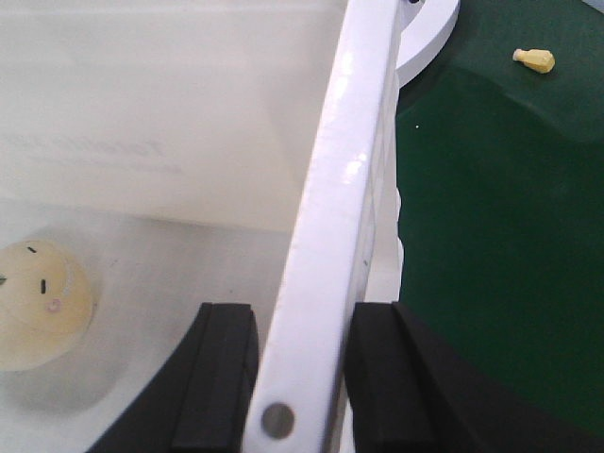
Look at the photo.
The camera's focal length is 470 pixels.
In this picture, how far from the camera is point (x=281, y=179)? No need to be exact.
About 0.28 metres from the camera.
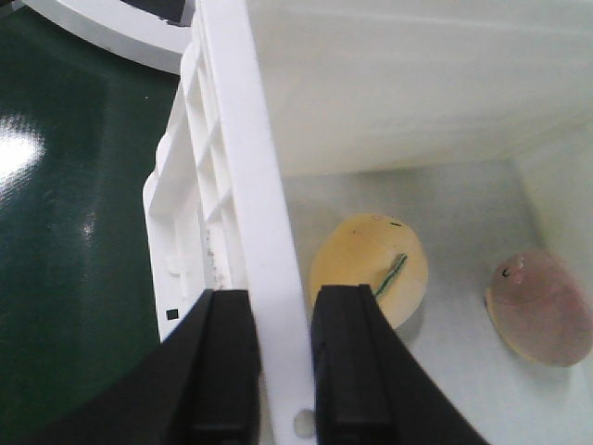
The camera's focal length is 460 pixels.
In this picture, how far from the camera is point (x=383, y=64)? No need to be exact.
About 0.22 metres from the camera.
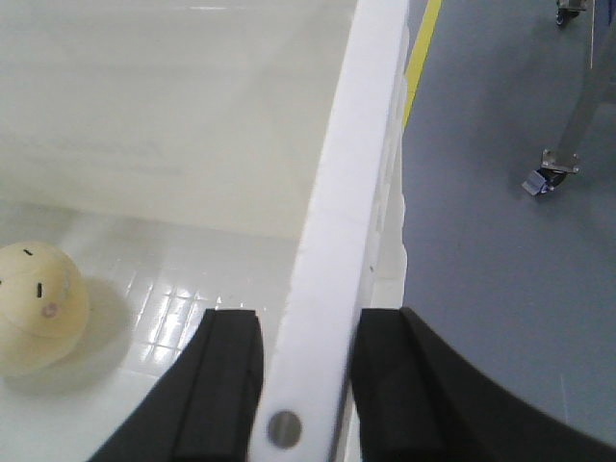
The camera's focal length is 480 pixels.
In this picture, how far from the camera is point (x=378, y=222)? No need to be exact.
About 0.14 metres from the camera.
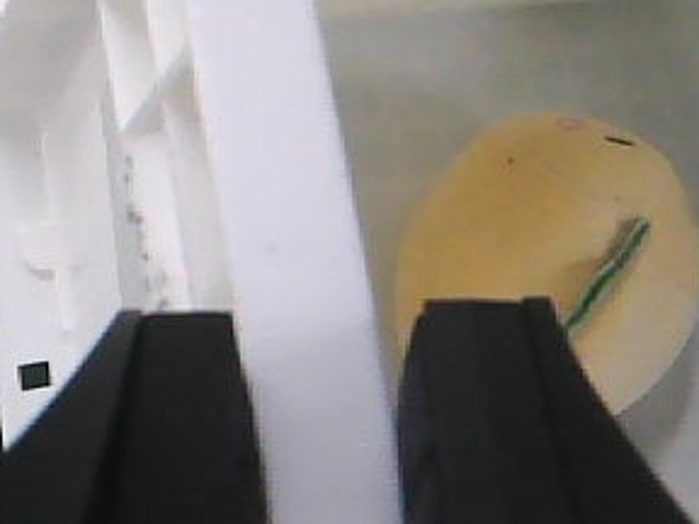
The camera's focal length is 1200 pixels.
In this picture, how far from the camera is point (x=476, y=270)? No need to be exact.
About 0.32 metres from the camera.
